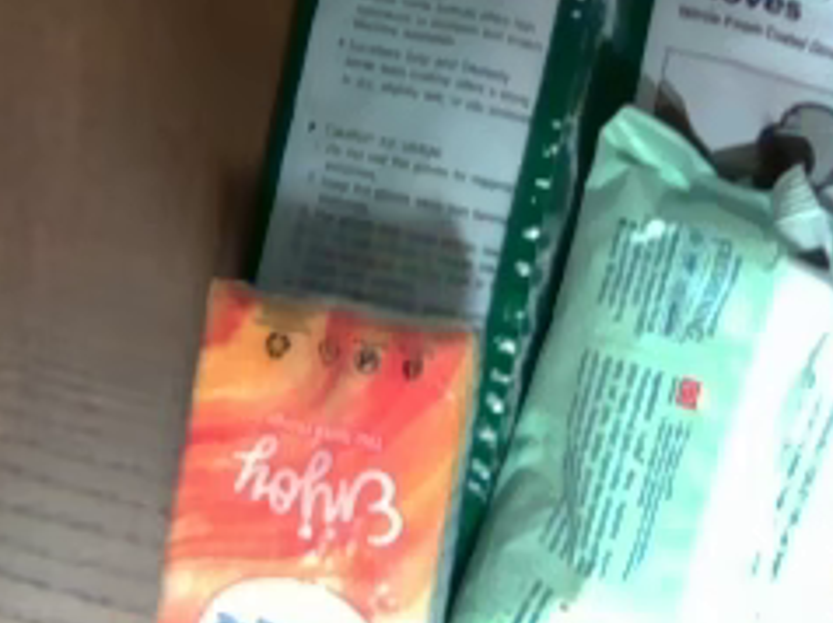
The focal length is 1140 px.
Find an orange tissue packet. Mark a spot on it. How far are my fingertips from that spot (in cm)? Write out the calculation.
Where the fingertips would meet: at (324, 583), depth ≈ 9.5 cm
Orange tissue packet: at (306, 568), depth ≈ 20.1 cm
Ahead = object depth - fingertip depth = 20.1 - 9.5 = 10.6 cm
Right of the fingertips ≈ -0.4 cm
Down from the fingertips ≈ 3.5 cm
Total distance = √(ahead² + right² + down²) = √(10.6² + (-0.4)² + 3.5²) = 11.2 cm
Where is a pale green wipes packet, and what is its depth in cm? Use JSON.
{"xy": [740, 351], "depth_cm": 21.4}
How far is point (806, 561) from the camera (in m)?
0.217
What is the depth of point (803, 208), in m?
0.222
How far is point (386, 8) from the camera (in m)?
0.243
